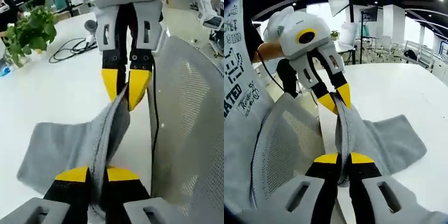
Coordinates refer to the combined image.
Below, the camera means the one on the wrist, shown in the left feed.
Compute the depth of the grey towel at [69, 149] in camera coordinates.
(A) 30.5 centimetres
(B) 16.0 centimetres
(A) 30.5 centimetres
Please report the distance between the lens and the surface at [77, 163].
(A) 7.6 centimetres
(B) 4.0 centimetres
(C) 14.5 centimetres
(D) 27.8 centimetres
(D) 27.8 centimetres
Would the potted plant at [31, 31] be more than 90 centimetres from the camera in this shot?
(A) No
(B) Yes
(A) No
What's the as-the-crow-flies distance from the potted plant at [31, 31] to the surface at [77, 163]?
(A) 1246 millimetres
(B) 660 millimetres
(B) 660 millimetres
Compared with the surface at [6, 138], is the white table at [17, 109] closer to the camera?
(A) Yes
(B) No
(B) No
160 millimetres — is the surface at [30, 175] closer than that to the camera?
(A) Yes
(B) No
(B) No
